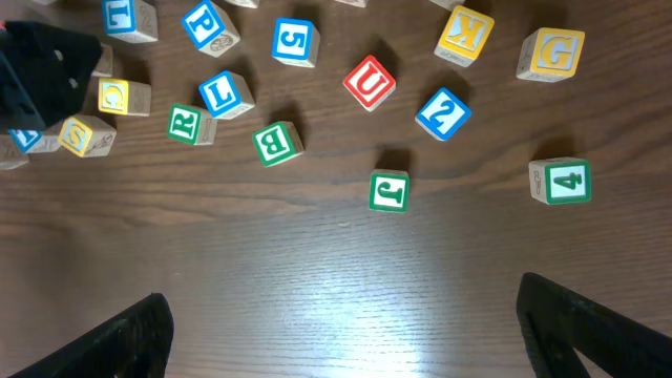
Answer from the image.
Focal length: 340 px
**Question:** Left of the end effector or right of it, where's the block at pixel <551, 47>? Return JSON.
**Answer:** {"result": "right"}

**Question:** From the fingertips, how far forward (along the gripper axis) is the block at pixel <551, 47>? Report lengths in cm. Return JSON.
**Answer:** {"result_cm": 18.4}

